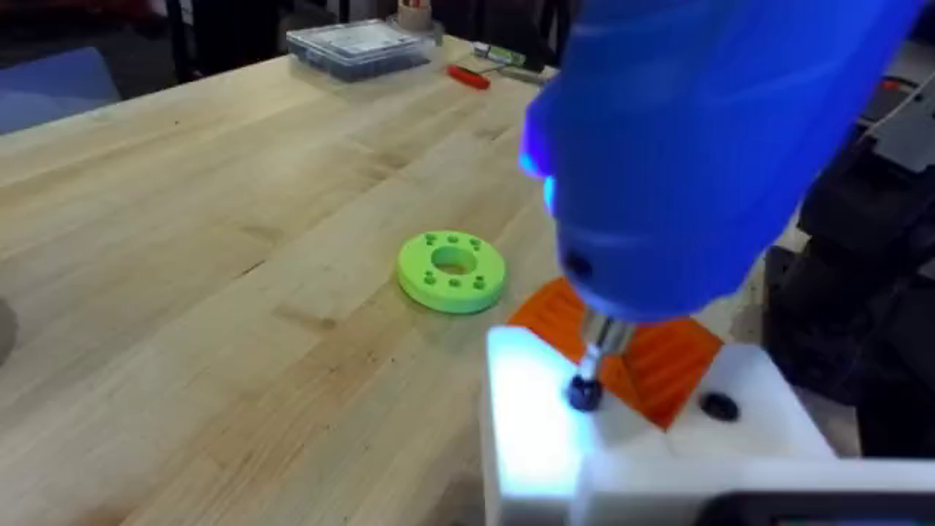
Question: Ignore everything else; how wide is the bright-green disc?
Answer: 88 millimeters.

